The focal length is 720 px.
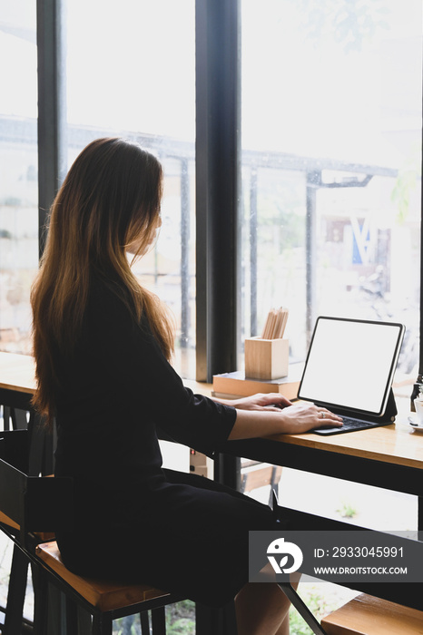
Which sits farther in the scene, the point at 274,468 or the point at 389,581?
the point at 274,468

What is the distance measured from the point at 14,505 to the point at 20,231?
2.28m

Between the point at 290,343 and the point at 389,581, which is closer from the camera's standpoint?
the point at 389,581

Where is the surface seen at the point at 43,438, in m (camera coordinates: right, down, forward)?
(-0.65, 0.47, 2.76)

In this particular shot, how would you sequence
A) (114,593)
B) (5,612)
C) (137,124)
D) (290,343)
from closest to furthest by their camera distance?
1. (114,593)
2. (5,612)
3. (290,343)
4. (137,124)

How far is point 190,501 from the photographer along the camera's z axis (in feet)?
5.14

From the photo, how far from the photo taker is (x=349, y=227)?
2.29 metres

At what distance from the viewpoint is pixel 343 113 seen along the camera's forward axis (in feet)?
7.54

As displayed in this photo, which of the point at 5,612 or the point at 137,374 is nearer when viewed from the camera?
the point at 137,374

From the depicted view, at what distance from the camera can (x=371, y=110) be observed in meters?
2.23

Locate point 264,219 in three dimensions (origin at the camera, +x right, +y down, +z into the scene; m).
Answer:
(0.19, -0.35, 2.54)

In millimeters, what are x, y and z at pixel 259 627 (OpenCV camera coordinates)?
(114, 738, 1710)

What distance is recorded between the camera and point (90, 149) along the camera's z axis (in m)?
1.66

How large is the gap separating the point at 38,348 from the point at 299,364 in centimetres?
105

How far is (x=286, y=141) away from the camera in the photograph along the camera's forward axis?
8.05 ft

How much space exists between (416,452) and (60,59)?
2546 mm

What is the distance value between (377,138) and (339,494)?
44.3 inches

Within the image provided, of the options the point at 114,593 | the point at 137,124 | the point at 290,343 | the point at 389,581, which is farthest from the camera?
the point at 137,124

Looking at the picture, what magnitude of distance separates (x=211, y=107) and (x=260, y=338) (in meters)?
0.91

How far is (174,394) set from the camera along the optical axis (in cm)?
155

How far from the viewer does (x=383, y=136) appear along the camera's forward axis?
2.19 metres

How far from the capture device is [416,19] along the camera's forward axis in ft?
6.93

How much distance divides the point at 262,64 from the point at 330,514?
5.06 ft
